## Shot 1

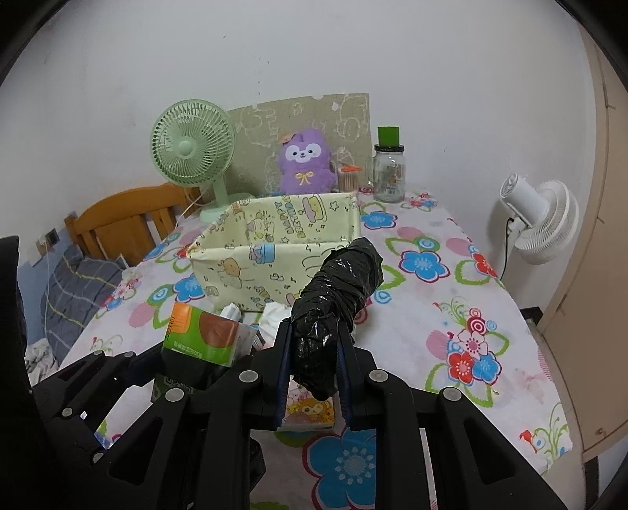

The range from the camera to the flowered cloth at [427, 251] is 15 inches.
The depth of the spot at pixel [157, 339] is 11 inches.
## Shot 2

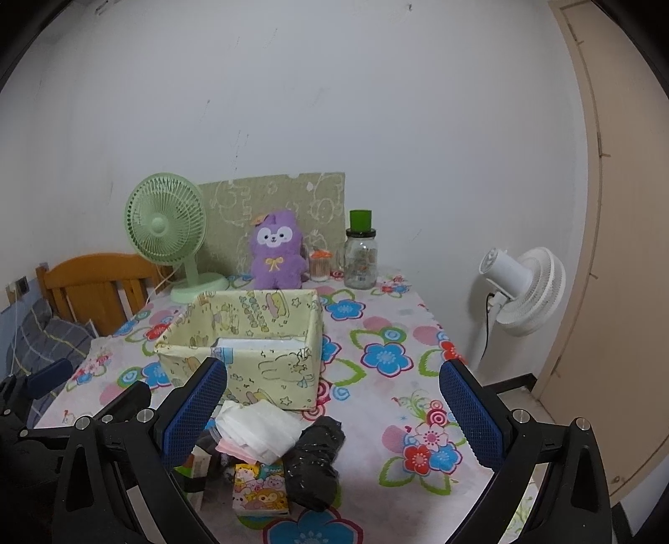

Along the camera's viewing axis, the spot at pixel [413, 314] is 20 inches out.
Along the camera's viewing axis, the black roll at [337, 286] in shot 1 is 5 inches out.
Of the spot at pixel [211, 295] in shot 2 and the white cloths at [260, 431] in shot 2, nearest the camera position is the white cloths at [260, 431] in shot 2.
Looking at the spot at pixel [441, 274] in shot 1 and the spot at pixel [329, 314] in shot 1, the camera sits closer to the spot at pixel [329, 314] in shot 1.
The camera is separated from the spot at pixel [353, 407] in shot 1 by 3 inches.
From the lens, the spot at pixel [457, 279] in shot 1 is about 12 inches away.
